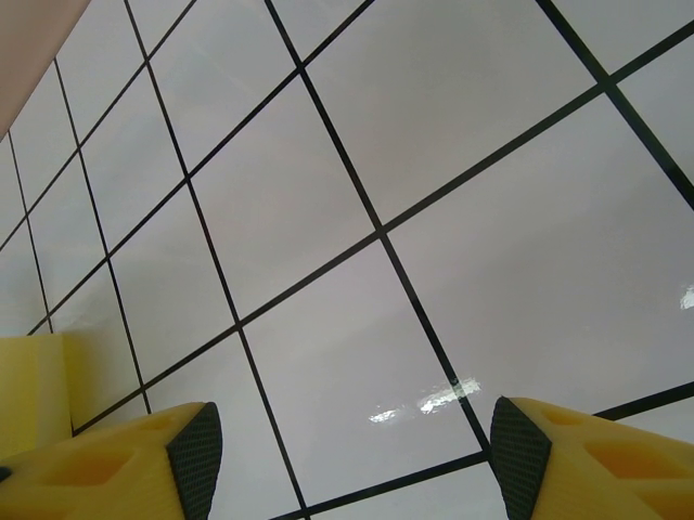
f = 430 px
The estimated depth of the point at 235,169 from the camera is twenty-four centimetres.
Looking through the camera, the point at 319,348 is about twenty-one centimetres away.
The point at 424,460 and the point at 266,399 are nine centimetres apart.
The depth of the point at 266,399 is twenty-two centimetres.
